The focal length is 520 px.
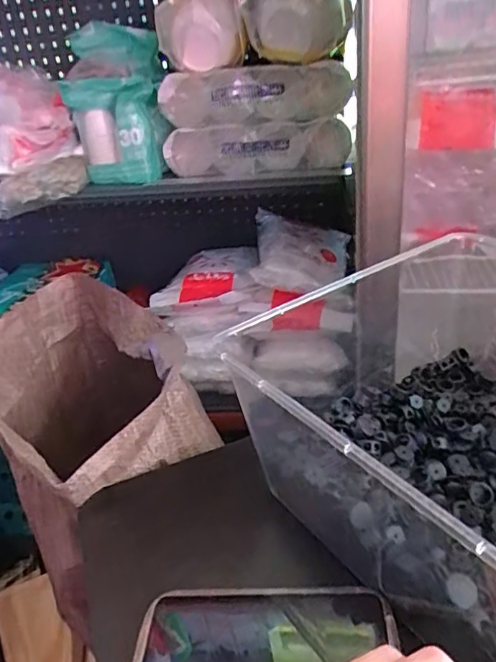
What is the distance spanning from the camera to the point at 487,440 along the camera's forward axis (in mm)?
426

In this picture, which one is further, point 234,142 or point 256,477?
point 234,142

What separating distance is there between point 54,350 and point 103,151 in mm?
317

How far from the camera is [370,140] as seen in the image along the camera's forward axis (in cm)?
56.3

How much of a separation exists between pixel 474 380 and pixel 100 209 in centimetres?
80.9

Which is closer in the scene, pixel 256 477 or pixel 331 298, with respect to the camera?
pixel 256 477

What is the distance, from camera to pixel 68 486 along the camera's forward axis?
440 mm

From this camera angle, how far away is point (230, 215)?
3.704 feet

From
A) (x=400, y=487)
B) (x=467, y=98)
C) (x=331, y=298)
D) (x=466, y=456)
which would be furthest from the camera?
(x=331, y=298)

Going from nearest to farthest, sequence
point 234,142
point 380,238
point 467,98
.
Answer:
point 380,238, point 467,98, point 234,142

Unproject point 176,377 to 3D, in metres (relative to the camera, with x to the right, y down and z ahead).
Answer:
(-0.072, 0.047, 0.530)

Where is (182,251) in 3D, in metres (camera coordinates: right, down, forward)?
(-0.156, -0.191, 1.258)

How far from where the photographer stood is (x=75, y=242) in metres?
1.200

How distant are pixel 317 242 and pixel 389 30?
0.483 metres

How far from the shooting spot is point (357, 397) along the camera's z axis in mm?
479

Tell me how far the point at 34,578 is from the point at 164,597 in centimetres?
79.8

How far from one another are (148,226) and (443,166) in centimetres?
62.9

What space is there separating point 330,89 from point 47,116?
1.562 feet

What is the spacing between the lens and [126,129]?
777 mm

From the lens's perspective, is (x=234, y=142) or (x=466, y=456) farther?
(x=234, y=142)

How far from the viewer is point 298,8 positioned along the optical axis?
0.695 m

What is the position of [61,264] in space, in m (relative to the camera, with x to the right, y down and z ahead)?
(-0.418, -0.149, 1.172)

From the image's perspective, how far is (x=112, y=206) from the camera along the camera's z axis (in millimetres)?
1056
